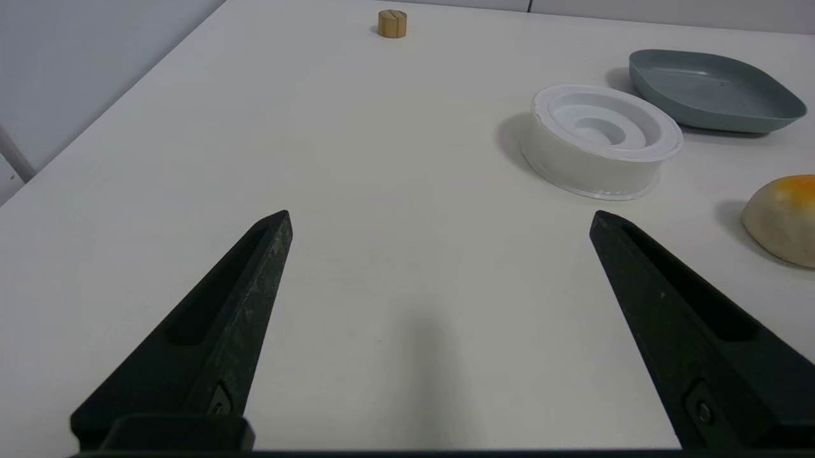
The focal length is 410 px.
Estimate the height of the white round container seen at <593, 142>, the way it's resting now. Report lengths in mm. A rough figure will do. 36 mm
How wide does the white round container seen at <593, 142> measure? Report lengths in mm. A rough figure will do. 85 mm
